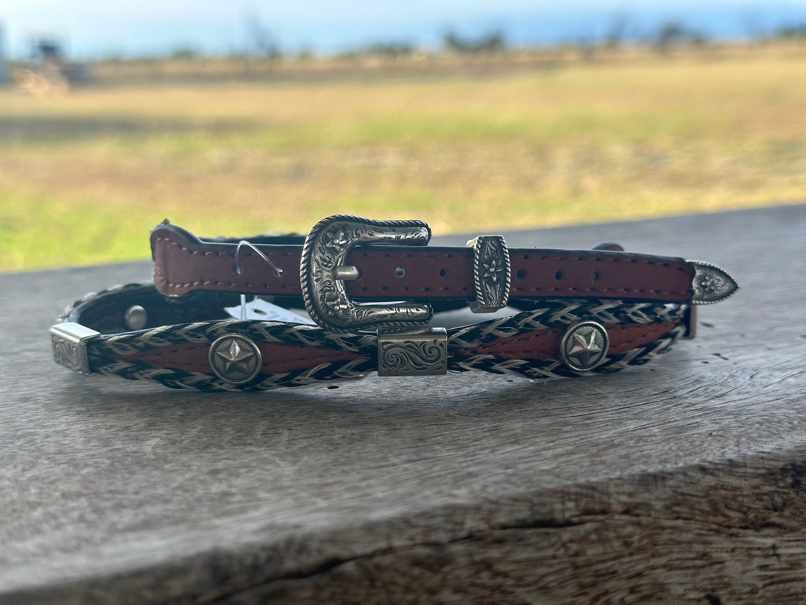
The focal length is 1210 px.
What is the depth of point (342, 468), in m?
0.292
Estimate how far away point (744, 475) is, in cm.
29.0
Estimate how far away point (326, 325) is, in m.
0.326
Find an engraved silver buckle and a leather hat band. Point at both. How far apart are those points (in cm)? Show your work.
Engraved silver buckle: at (335, 273), depth ≈ 32.5 cm
Leather hat band: at (342, 357), depth ≈ 33.2 cm
Difference across the image ≈ 2.3 cm
Depth difference = 33.2 − 32.5 = 0.7 cm
Distance = √(difference across the image² + depth difference²) = √(2.3² + 0.7²) = 2.4 cm
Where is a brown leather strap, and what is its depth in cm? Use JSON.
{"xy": [416, 272], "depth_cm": 33.6}
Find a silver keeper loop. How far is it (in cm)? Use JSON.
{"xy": [490, 273], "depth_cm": 33.6}
